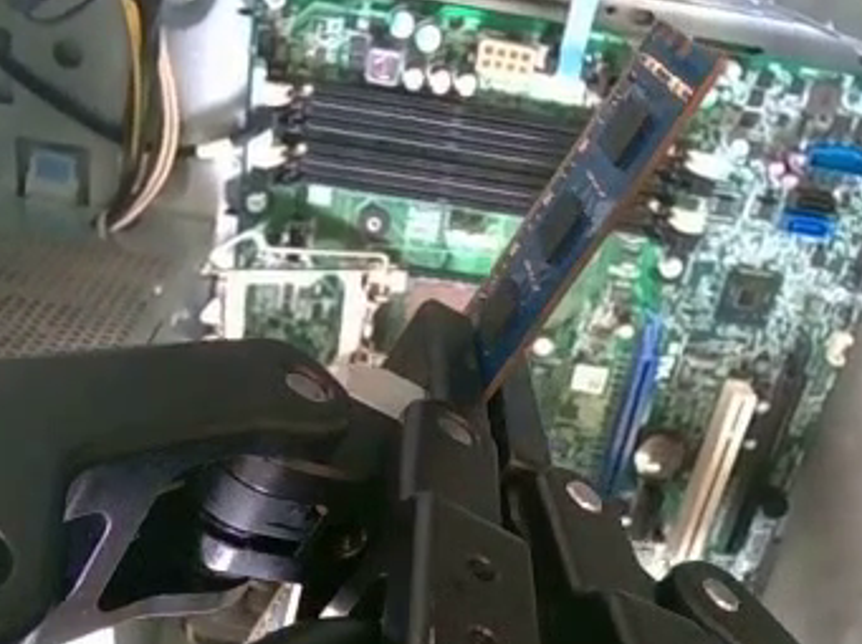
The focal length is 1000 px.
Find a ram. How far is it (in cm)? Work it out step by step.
Position in the image: (595, 183)
Edge pixels: (478, 361), (691, 41)
Size in the image = sqrt((691 - 478)**2 + (361 - 41)**2) = 384 px
True size ~ 5.2 cm
Depth = focal length * true size / size in the image = 1000 * 5.2 / 384 = 13.5 cm
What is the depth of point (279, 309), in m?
0.389
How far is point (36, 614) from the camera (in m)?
0.069
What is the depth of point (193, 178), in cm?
37.1
